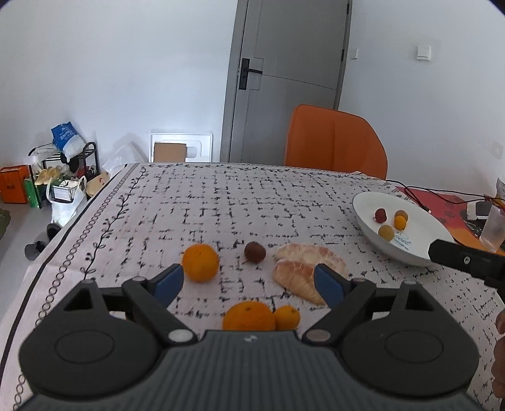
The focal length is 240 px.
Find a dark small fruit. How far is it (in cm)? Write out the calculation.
Pixel: (255, 251)
Edge pixels: (245, 247), (264, 257)
Span in the image = √((264 - 245)² + (257 - 247)²) = 21 px
True span ≈ 2.5 cm
Distance = focal length · true span / span in the image = 240 · 2.5 / 21 = 28.6 cm
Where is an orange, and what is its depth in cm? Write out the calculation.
Pixel: (200, 260)
Edge pixels: (200, 243), (200, 282)
Span in the image = 282 - 243 = 39 px
True span ≈ 3.8 cm
Distance = focal length · true span / span in the image = 240 · 3.8 / 39 = 23.4 cm
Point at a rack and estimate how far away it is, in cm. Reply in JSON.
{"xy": [90, 149], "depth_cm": 147.7}
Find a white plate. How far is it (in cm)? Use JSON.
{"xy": [419, 240], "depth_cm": 33.6}
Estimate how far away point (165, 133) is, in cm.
156.7
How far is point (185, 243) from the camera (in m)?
0.272
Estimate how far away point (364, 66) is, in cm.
125.9
